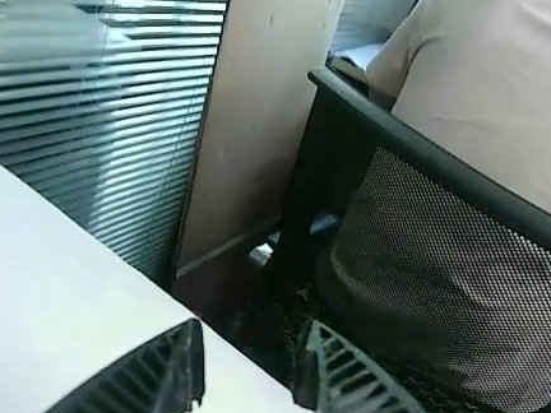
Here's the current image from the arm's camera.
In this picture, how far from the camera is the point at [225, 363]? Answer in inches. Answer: approximately 18.0 in
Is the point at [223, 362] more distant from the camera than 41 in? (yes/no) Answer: no
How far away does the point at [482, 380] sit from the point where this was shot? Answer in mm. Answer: approximately 719 mm
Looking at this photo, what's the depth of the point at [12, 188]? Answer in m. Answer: approximately 0.529 m
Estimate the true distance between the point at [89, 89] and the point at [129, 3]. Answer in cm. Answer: approximately 14.0 cm
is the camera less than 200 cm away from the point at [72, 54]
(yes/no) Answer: yes
